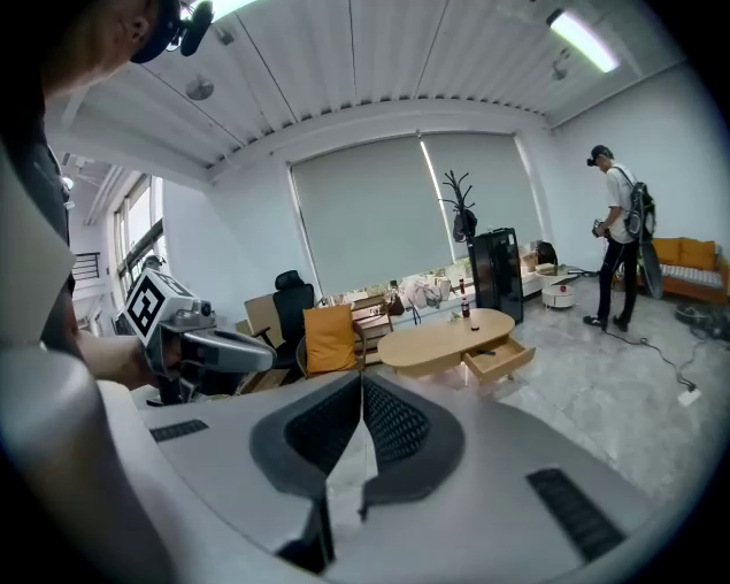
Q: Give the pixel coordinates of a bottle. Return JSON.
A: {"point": [466, 310]}
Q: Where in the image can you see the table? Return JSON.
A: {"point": [446, 339]}
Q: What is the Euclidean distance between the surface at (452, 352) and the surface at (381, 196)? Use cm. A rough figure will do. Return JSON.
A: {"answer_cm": 186}
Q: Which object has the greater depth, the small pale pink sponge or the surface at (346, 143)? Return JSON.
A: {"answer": null}
